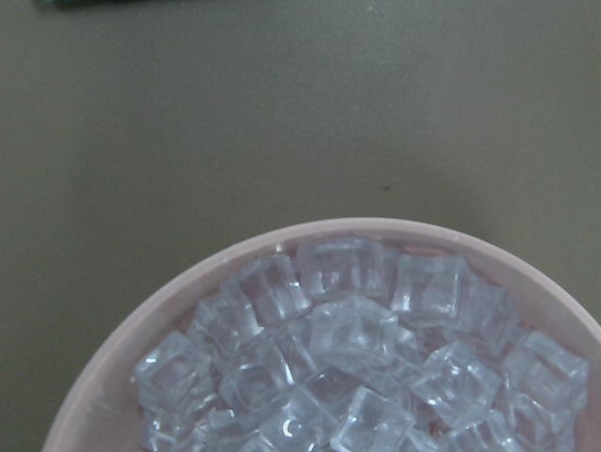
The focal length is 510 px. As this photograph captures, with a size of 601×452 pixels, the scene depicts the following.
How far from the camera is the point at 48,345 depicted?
248mm

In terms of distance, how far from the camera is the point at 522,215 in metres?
0.260

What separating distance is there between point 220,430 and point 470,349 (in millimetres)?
89

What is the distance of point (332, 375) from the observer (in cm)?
17.0

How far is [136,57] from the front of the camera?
0.818 ft

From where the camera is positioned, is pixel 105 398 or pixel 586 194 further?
pixel 586 194

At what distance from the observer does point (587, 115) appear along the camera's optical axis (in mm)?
262

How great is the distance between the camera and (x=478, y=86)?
0.259 meters

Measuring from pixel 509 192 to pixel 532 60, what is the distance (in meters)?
0.070

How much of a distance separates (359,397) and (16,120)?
0.668 feet

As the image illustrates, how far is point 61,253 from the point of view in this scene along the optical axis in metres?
0.248

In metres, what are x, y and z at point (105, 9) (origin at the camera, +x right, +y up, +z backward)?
(-0.094, 0.105, -0.248)

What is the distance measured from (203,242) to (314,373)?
0.105 meters

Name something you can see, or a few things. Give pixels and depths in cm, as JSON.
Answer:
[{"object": "pink bowl", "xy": [99, 413], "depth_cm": 17.8}, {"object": "ice", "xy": [348, 399], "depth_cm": 16.8}]

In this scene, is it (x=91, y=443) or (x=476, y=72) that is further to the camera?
(x=476, y=72)

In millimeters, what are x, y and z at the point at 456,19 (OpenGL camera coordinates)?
(80, 106, -258)

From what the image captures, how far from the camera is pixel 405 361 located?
17.3cm
